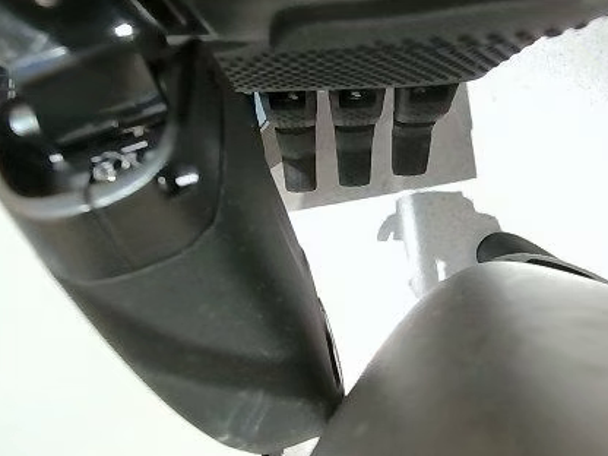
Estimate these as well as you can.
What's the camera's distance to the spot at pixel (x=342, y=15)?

5.7 cm

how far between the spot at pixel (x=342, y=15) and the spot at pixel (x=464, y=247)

55.8 cm

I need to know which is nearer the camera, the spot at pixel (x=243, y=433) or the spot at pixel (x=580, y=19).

the spot at pixel (x=580, y=19)

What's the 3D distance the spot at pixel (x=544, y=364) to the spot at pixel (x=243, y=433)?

5.7 cm

